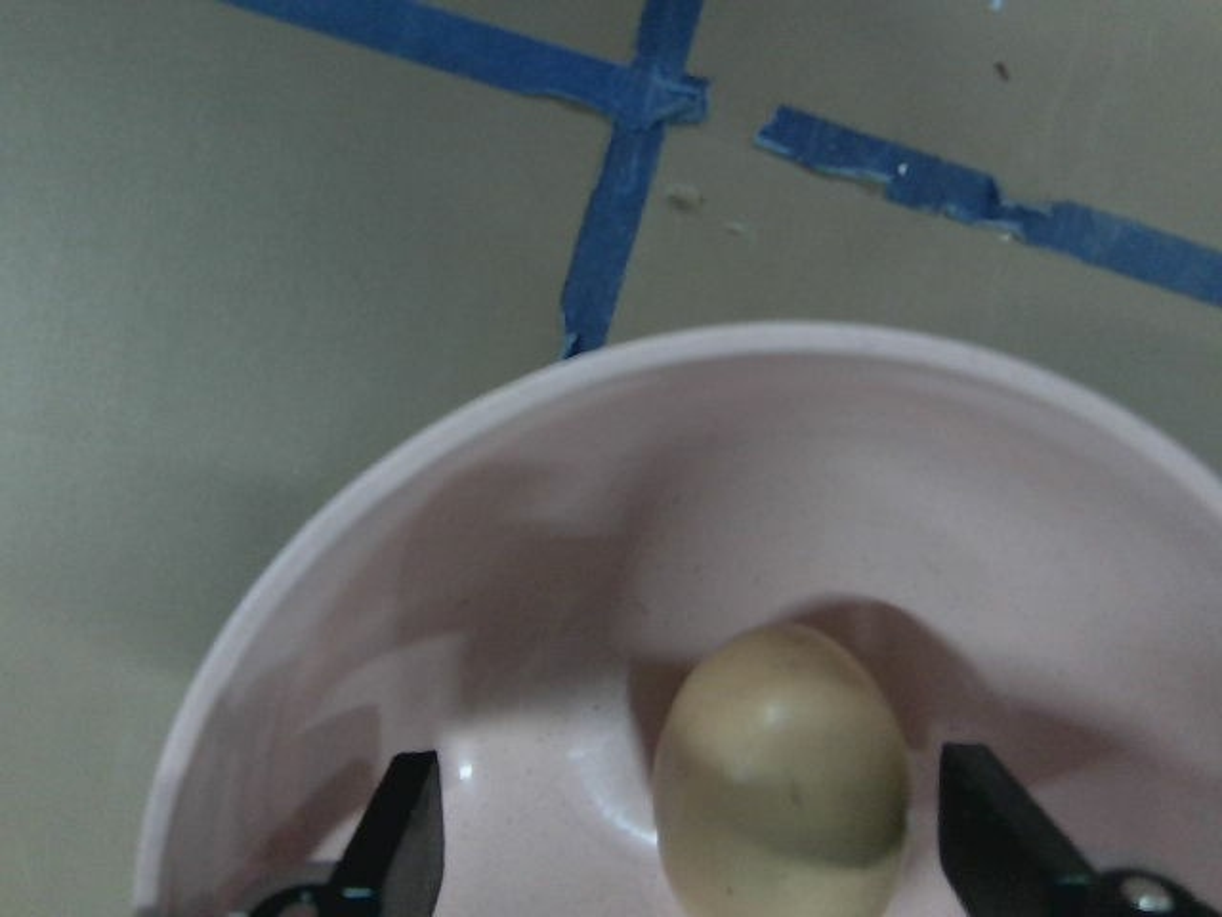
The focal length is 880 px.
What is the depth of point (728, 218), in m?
0.159
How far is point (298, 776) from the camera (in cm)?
13.7
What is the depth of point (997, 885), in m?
0.106
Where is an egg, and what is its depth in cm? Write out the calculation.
Position in the image: (778, 763)
Edge pixels: (653, 770), (905, 770)
Size in the image = 905 - 653 = 252 px
True size ~ 4.1 cm
Distance = focal length * true size / size in the image = 880 * 4.1 / 252 = 14.3 cm
